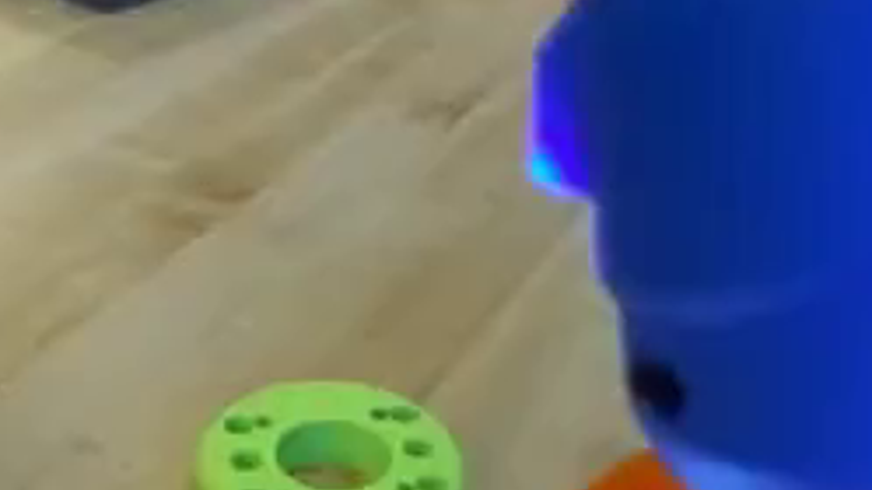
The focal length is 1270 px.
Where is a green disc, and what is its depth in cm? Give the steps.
Position in the image: (330, 488)
Endpoints: (197, 484), (460, 484)
Span in pixels = 460 - 197 = 263 px
True span ≈ 8.4 cm
Depth = focal length · true span / span in pixels = 1270 · 8.4 / 263 = 40.6 cm
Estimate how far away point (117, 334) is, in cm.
49.4
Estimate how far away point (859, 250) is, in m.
0.090
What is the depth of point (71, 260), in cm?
53.3
